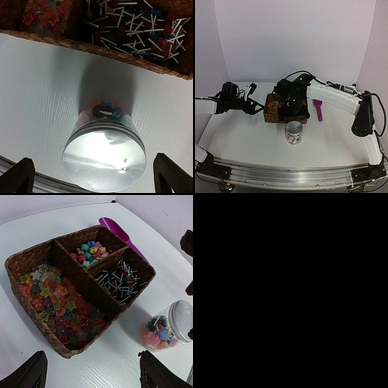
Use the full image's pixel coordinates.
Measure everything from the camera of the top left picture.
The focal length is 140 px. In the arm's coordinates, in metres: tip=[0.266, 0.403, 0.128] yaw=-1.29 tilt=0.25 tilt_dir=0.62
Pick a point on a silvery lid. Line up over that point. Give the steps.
Silvery lid: at (104, 160)
Where the gripper would land: (93, 148)
Offset right in the picture ~ 0.011 m
Offset up in the picture ~ -0.013 m
Picture right, in the arm's axes = (cos(yaw), sin(yaw)) = (cos(-1.29), sin(-1.29)) = (0.277, -0.961)
Picture up, in the arm's axes = (-sin(yaw), cos(yaw)) = (0.961, 0.277)
Move = offset right * picture right + offset up * picture up = 0.011 * (0.277, -0.961) + (-0.013) * (0.961, 0.277) = (-0.009, -0.014) m
Target = tip + move = (0.266, 0.403) + (-0.009, -0.014) = (0.257, 0.389) m
Distance to move = sqrt((-0.009)**2 + (-0.014)**2) = 0.017 m
Lined up before moving (within 0.02 m)? 0.017 < 0.02, so yes
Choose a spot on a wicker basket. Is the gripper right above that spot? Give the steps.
Wicker basket: at (86, 45)
Where the gripper would land: (93, 148)
Offset right in the picture ~ -0.007 m
Offset up in the picture ~ 0.091 m
Picture right, in the arm's axes = (cos(yaw), sin(yaw)) = (cos(-1.29), sin(-1.29)) = (0.277, -0.961)
Picture up, in the arm's axes = (-sin(yaw), cos(yaw)) = (0.961, 0.277)
Move = offset right * picture right + offset up * picture up = -0.007 * (0.277, -0.961) + 0.091 * (0.961, 0.277) = (0.086, 0.032) m
Target = tip + move = (0.266, 0.403) + (0.086, 0.032) = (0.352, 0.435) m
Distance to move = sqrt(0.086**2 + 0.032**2) = 0.092 m
Lined up (within 0.02 m)? 0.092 >= 0.02, so no
